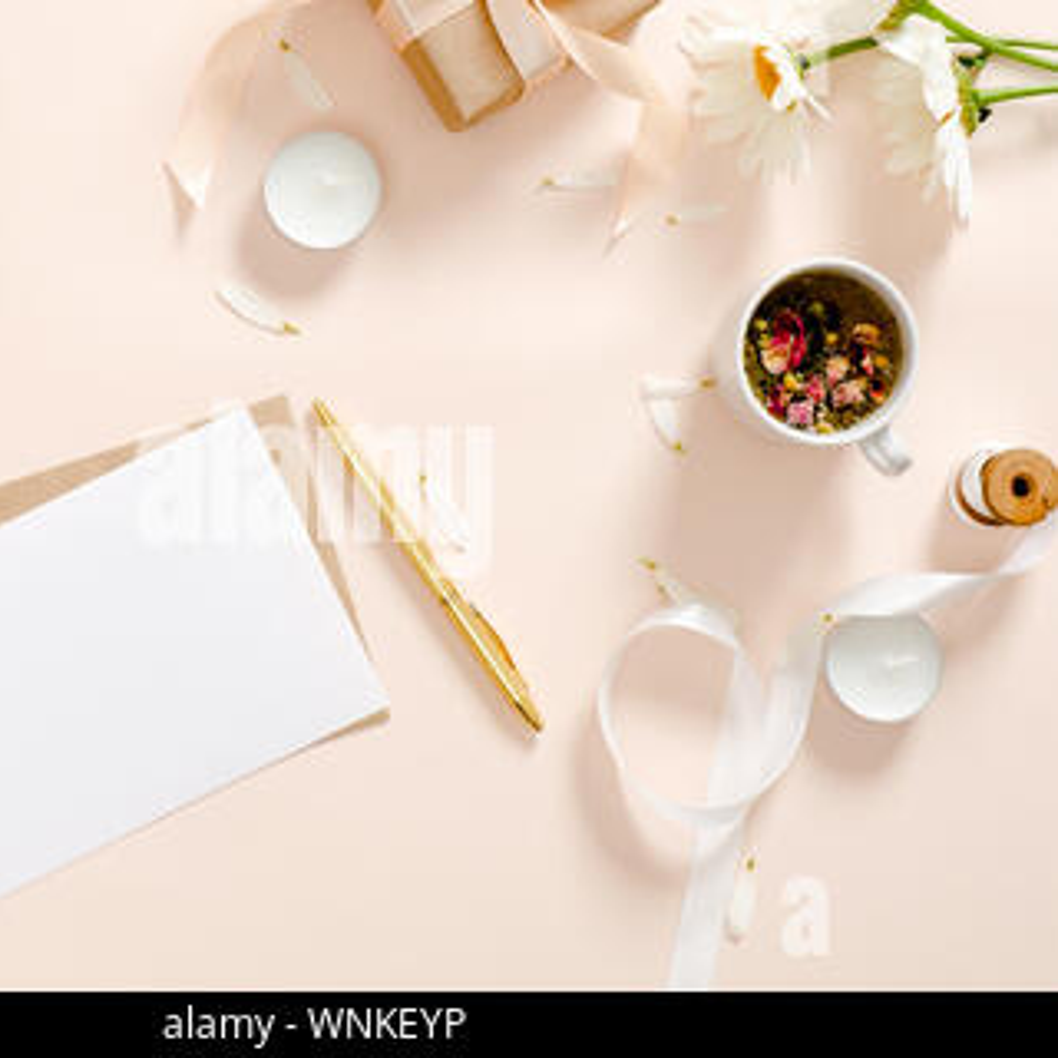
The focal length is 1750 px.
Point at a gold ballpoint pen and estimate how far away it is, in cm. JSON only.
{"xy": [434, 573], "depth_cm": 58.7}
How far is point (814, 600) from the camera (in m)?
0.599
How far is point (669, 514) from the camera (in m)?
0.594
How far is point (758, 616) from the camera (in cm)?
59.8
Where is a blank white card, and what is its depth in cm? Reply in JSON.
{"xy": [114, 656], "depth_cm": 59.1}
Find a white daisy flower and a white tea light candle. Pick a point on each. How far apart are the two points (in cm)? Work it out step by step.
White daisy flower: at (927, 110), depth ≈ 55.9 cm
White tea light candle: at (322, 190), depth ≈ 58.1 cm
Gap in the image plane ≈ 19.5 cm
Depth gap = 58.1 − 55.9 = 2.2 cm
Distance = √(gap in the image plane² + depth gap²) = √(19.5² + 2.2²) = 19.6 cm
